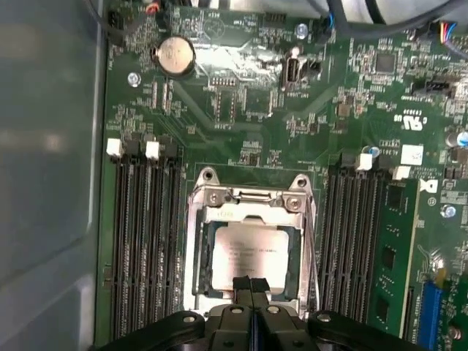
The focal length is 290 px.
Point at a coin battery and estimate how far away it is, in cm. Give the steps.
Location: (175, 55)
Edge pixels: (161, 41), (191, 71)
Size in pixels = sqrt((191 - 161)^2 + (71 - 41)^2) = 42 px
Actual size ≈ 2.3 cm
Distance = focal length * actual size / size in pixels = 290 * 2.3 / 42 = 15.9 cm
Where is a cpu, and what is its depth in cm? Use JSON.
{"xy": [251, 253], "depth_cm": 16.9}
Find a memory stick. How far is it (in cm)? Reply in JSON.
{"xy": [392, 256], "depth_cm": 15.8}
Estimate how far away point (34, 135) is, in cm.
11.4
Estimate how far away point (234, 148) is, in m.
0.17
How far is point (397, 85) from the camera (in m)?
0.17
